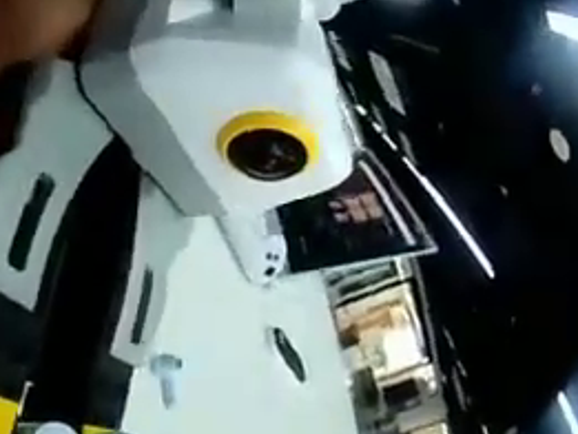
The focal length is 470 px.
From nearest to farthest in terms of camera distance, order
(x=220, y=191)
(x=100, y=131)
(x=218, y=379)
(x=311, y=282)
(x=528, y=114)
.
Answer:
1. (x=100, y=131)
2. (x=220, y=191)
3. (x=218, y=379)
4. (x=311, y=282)
5. (x=528, y=114)

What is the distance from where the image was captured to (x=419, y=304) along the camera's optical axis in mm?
5736

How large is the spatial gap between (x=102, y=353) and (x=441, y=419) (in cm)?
584.0

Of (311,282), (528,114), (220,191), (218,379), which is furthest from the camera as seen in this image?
(528,114)

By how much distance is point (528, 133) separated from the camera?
10.809 ft

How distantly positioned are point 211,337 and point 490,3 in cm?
347.7

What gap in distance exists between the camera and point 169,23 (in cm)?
11.1

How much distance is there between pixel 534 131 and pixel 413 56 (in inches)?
76.30

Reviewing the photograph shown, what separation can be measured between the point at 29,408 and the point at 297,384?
56.2cm

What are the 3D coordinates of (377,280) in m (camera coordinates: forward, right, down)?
(5.997, 1.169, 0.778)

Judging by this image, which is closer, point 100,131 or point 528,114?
point 100,131

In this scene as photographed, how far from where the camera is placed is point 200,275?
16.64 inches

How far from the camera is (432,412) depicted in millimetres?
5177

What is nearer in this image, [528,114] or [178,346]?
[178,346]

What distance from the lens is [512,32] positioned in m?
2.88

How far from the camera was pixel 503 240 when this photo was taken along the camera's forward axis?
4.39 m

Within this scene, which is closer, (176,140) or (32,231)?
(32,231)

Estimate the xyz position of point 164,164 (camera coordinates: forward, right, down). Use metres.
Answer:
(0.139, -0.037, -0.016)

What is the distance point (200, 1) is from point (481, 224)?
203.19 inches

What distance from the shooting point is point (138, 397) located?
0.772 ft

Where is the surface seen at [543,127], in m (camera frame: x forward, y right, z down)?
(3.034, 1.902, -0.714)

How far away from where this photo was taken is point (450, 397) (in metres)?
5.21

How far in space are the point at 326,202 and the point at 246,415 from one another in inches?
18.71
